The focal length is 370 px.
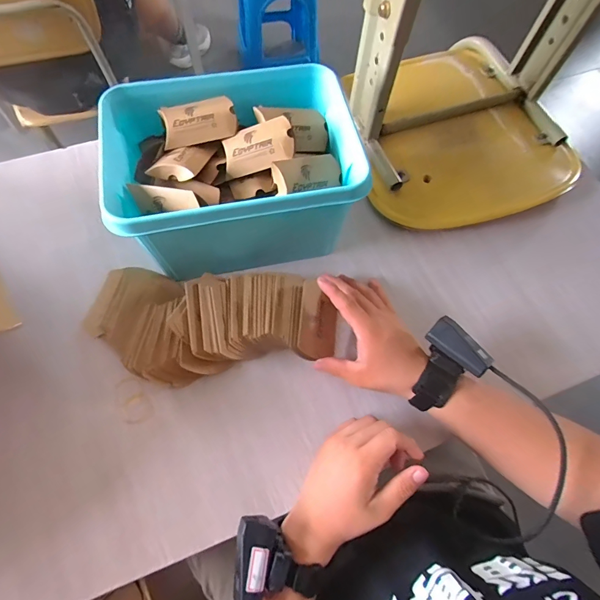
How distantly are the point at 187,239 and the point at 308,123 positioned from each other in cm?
21.0

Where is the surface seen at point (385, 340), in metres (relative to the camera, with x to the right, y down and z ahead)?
(0.094, 0.044, 0.405)

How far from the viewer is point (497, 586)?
280 mm

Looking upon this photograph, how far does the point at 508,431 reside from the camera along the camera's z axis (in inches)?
14.56

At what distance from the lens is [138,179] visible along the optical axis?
0.421 meters

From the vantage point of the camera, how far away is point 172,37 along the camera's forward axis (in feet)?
5.318

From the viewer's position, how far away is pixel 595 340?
499mm

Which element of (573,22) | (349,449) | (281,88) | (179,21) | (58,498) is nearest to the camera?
(349,449)

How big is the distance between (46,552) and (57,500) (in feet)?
0.159

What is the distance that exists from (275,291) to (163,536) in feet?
0.953

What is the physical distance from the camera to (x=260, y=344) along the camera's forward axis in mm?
432

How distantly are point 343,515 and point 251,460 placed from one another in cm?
12.2

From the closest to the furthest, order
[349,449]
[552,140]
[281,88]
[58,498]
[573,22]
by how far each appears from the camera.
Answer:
[349,449] → [58,498] → [281,88] → [573,22] → [552,140]

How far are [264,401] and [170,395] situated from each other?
4.44 inches

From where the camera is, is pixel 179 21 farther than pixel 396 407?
Yes

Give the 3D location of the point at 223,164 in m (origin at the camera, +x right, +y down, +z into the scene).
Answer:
(-0.087, -0.155, 0.420)

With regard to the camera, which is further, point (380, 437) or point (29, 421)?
point (29, 421)

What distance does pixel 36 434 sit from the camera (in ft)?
1.398

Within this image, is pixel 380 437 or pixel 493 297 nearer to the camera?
pixel 380 437

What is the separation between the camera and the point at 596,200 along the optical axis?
576 millimetres

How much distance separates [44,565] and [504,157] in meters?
0.782

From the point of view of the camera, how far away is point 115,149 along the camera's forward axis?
1.319 feet

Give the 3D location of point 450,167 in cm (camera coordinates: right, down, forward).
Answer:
(23.1, -20.4, 56.8)
